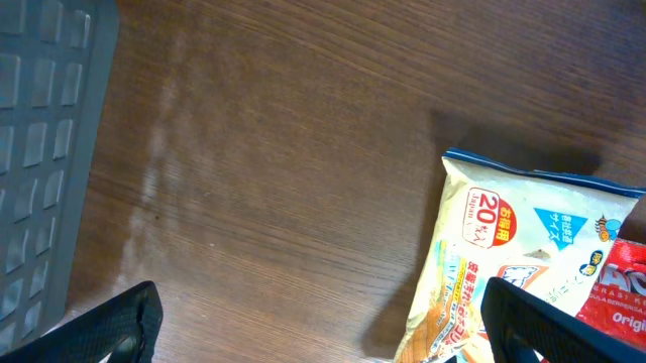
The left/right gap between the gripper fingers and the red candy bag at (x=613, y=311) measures 21.4 centimetres to the right.
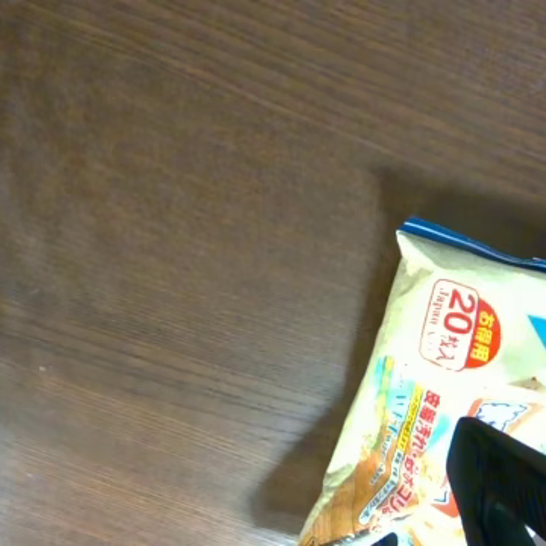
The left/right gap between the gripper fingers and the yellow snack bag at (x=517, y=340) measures 13.5 centimetres to the right.
